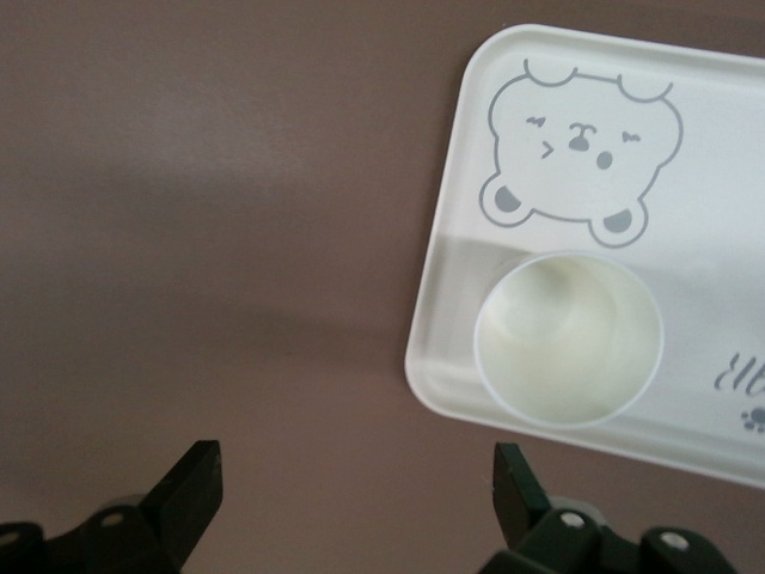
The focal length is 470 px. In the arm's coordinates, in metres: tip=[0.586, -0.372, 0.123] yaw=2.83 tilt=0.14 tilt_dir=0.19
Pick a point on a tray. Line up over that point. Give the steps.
Tray: at (717, 157)
Going straight down, the gripper lands at: (395, 358)
Offset right in the picture ~ 0.176 m
Offset up in the picture ~ 0.118 m
Picture right, in the arm's axes = (cos(yaw), sin(yaw)) = (cos(2.83), sin(2.83)) = (-0.952, 0.307)
Picture up, in the arm's axes = (-sin(yaw), cos(yaw)) = (-0.307, -0.952)
Move = offset right * picture right + offset up * picture up = 0.176 * (-0.952, 0.307) + 0.118 * (-0.307, -0.952) = (-0.204, -0.058) m
Target = tip + move = (0.586, -0.372) + (-0.204, -0.058) = (0.382, -0.430) m
Length of the move = sqrt((-0.204)**2 + (-0.058)**2) = 0.212 m
Lined up before the move (within 0.02 m)? 0.212 >= 0.02, so no
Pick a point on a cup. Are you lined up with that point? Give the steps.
Cup: at (568, 340)
Going straight down, the gripper lands at: (395, 358)
Offset right in the picture ~ 0.103 m
Offset up in the picture ~ 0.015 m
Picture right, in the arm's axes = (cos(yaw), sin(yaw)) = (cos(2.83), sin(2.83)) = (-0.952, 0.307)
Picture up, in the arm's axes = (-sin(yaw), cos(yaw)) = (-0.307, -0.952)
Move = offset right * picture right + offset up * picture up = 0.103 * (-0.952, 0.307) + 0.015 * (-0.307, -0.952) = (-0.103, 0.017) m
Target = tip + move = (0.586, -0.372) + (-0.103, 0.017) = (0.483, -0.355) m
Length of the move = sqrt((-0.103)**2 + 0.017**2) = 0.104 m
Lined up (within 0.02 m)? 0.104 >= 0.02, so no
